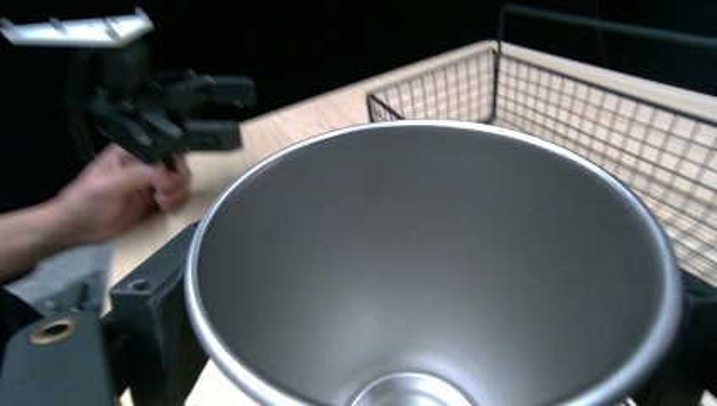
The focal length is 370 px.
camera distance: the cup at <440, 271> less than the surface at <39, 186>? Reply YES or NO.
YES.
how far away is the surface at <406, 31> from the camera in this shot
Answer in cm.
About 109.0 cm from the camera.
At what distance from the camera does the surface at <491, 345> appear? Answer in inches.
Somewhere near 3.8 in.
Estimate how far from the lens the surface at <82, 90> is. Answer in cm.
The camera is 29.1 cm from the surface at <82, 90>.
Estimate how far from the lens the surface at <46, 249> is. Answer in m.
About 0.340 m from the camera.
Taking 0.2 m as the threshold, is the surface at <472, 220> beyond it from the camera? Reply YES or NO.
NO.
